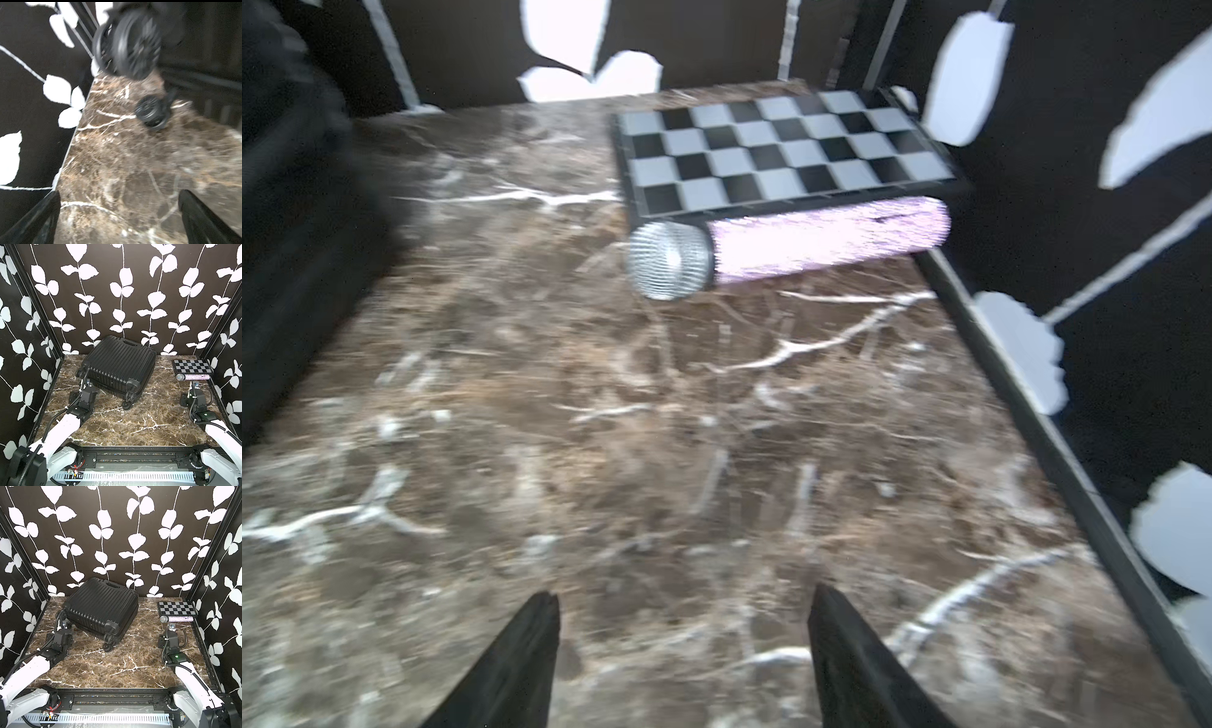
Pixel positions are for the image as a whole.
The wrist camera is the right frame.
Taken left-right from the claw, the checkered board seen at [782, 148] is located 3 inches right.
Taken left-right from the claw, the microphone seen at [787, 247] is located 3 inches right.
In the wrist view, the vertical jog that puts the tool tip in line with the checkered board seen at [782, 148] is 4 inches up.
